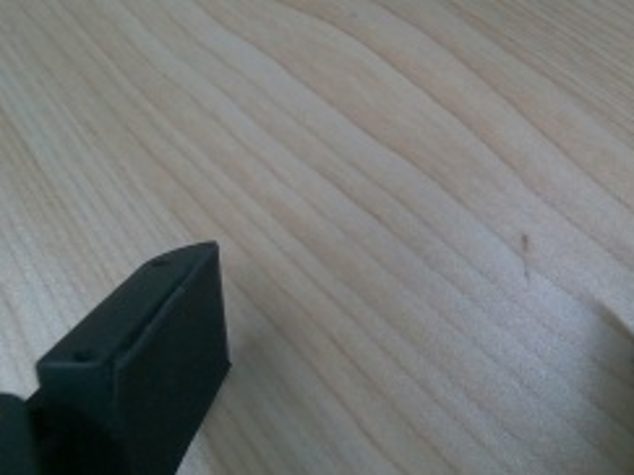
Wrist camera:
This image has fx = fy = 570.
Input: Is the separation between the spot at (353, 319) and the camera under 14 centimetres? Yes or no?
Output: yes
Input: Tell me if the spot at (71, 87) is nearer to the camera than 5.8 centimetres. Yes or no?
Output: no
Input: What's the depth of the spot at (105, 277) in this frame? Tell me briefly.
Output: Approximately 11.7 centimetres.
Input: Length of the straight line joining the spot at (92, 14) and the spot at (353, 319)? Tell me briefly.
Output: roughly 11.0 centimetres
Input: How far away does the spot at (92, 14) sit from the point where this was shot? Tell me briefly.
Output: Maybe 15.5 centimetres.
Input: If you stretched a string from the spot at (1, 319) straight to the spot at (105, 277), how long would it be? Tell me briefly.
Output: roughly 2.0 centimetres
